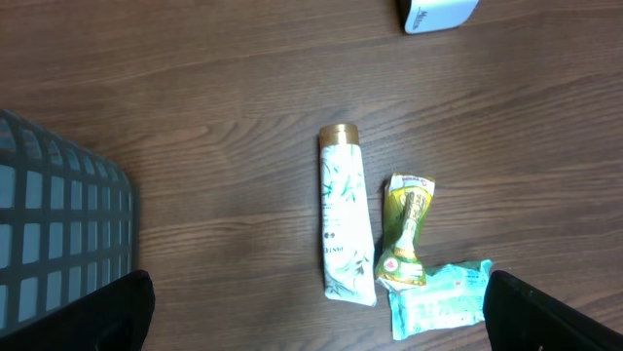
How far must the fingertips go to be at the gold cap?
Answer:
29.5 cm
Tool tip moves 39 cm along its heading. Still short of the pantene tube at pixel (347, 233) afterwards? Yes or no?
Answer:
no
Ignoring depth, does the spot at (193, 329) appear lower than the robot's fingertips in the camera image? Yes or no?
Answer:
yes
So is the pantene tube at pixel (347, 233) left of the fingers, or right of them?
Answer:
right
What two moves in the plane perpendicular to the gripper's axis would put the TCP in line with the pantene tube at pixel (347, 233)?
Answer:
3.9 cm to the right / 14.4 cm down
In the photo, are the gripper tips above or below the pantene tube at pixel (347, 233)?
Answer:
below
